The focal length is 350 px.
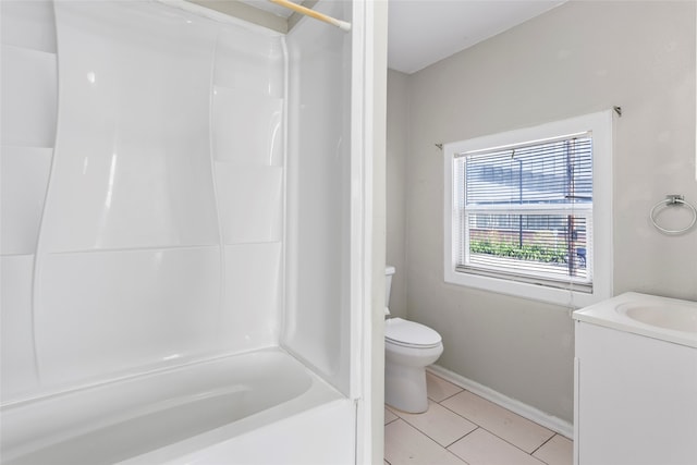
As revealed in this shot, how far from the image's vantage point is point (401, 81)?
290cm

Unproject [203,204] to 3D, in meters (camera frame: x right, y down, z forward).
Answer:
(-0.63, -0.12, 1.50)

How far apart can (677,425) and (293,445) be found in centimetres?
126

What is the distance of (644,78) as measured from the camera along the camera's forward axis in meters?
1.68

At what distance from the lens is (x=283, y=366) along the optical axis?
1509mm

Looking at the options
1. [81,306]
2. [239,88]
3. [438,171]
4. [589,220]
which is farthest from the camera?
[438,171]

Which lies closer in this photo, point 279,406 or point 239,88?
point 279,406

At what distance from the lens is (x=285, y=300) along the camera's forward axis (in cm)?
167

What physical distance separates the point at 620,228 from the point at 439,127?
4.54ft

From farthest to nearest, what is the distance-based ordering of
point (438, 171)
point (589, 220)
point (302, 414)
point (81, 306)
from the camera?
point (438, 171)
point (589, 220)
point (81, 306)
point (302, 414)

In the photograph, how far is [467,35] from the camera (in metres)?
2.33

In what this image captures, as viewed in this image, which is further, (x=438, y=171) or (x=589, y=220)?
(x=438, y=171)

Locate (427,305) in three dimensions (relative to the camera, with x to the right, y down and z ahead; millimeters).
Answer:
(637, 589, 2795)

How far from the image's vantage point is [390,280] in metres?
2.59

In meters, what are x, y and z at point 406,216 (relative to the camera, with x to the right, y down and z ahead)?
(0.50, -0.14, 2.96)

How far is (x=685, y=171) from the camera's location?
156 cm

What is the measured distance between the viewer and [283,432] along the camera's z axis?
1.03 metres

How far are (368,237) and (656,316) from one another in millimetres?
1356

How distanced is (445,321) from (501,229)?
809 millimetres

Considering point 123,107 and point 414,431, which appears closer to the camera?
point 123,107

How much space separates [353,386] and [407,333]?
112 cm

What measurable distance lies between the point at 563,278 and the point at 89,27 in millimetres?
2580

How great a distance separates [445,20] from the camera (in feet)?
7.07
